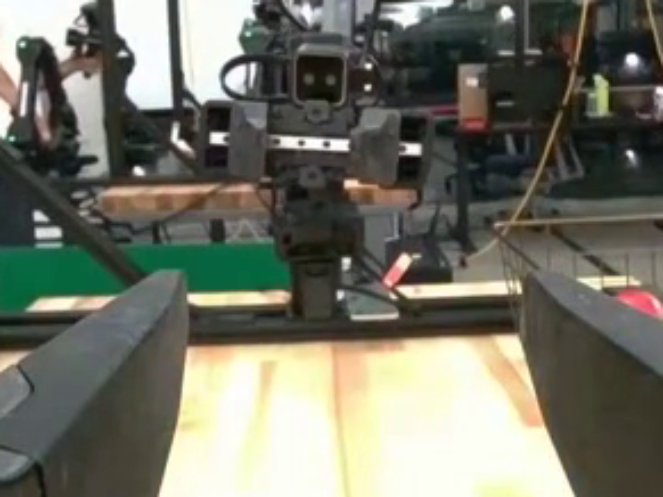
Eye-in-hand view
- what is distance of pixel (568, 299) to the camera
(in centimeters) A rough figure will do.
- 10cm
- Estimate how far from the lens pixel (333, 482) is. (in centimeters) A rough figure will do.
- 52cm
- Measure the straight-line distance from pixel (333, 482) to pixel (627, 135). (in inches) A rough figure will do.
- 171in
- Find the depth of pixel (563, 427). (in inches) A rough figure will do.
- 4in
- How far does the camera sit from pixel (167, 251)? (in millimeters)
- 1693mm
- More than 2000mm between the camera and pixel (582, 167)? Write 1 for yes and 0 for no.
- 1
